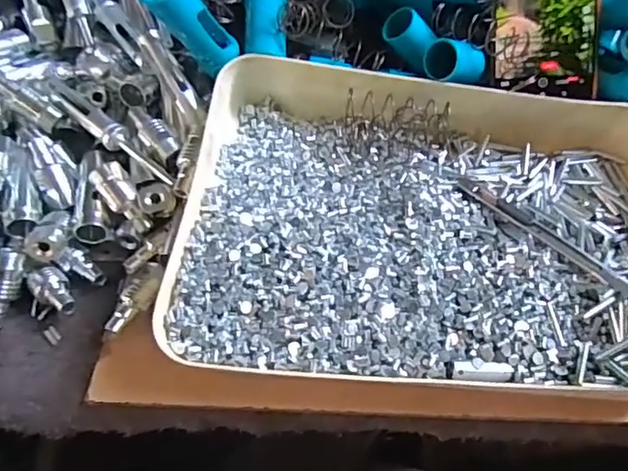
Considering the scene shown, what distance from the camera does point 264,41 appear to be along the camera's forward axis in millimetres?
391

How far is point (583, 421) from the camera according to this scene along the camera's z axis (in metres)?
0.33

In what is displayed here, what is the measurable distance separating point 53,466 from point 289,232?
386 mm

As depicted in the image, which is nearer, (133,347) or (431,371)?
(431,371)

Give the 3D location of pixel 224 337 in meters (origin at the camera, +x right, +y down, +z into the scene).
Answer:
(-0.050, 0.058, 0.323)

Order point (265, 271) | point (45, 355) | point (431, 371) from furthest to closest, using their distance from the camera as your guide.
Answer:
1. point (45, 355)
2. point (265, 271)
3. point (431, 371)

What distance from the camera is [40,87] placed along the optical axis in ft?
1.38

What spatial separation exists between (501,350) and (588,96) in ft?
0.68

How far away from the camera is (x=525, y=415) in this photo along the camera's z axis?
33.3 cm

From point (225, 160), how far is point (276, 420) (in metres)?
0.18

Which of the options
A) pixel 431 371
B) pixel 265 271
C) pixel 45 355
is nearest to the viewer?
pixel 431 371

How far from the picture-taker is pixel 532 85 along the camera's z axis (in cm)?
39.5

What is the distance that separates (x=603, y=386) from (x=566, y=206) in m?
0.14

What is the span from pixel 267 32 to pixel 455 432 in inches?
11.78

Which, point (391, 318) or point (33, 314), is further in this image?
point (33, 314)

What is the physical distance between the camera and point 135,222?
1.284ft

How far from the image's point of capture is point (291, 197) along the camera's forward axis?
380mm

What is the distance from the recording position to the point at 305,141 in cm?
41.5

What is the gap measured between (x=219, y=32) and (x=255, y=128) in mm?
72

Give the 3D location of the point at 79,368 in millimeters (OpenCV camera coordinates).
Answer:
(-148, 85, 370)

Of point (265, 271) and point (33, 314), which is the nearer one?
point (265, 271)

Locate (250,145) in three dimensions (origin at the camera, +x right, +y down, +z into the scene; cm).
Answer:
(-4.6, -6.6, 41.2)

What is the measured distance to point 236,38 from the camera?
1.348 feet
